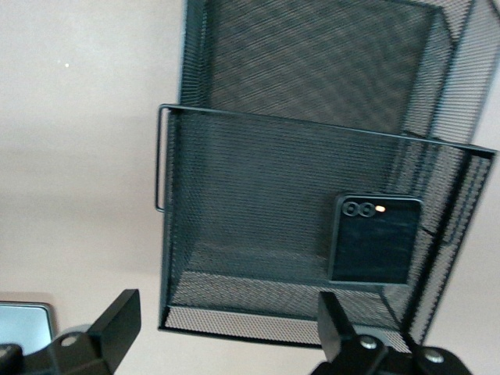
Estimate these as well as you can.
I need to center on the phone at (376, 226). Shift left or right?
right

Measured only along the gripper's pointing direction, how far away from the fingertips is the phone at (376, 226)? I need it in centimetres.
9.2 cm

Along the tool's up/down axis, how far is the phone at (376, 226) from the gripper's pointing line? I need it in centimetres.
1.7 cm up

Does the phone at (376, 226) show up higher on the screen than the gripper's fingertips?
yes

